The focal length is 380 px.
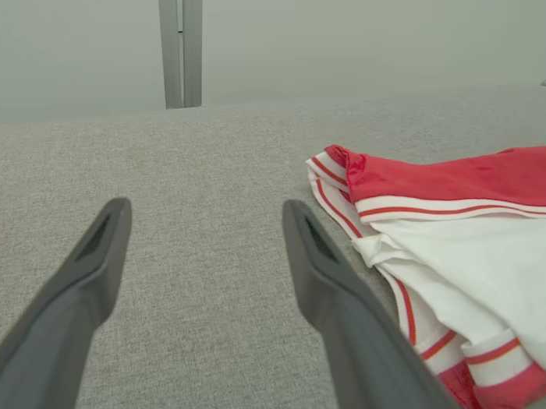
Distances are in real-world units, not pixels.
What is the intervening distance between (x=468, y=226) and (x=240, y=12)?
0.62 metres

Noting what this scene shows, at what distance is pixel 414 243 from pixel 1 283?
0.25 meters

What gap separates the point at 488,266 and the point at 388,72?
2.560 ft

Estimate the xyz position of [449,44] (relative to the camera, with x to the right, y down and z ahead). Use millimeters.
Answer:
(400, -369, 948)

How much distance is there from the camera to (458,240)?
25.3 cm

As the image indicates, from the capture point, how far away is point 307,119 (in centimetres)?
44.2

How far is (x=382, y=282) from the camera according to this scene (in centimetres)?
25.2

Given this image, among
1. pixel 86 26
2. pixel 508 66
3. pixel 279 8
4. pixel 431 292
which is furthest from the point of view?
pixel 508 66

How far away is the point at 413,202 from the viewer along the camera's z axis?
0.901ft

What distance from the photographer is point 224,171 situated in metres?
0.33

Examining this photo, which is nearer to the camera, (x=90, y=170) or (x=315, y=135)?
(x=90, y=170)

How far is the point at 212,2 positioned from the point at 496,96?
1.577 feet

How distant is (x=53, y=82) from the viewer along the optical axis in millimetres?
646

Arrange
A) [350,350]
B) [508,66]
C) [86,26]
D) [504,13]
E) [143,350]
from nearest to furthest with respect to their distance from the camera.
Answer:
[350,350]
[143,350]
[86,26]
[504,13]
[508,66]

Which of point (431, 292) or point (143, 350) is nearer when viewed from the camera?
point (143, 350)

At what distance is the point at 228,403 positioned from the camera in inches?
7.24

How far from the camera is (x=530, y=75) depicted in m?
1.10

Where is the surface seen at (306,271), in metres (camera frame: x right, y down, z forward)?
(0.007, 0.015, 0.091)

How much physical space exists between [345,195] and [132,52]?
558 millimetres

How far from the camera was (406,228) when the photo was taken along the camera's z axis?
261mm

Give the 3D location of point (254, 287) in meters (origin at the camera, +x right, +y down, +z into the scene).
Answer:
(-0.011, 0.050, 0.235)

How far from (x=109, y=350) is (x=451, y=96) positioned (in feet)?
1.73

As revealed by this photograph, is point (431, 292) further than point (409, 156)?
No
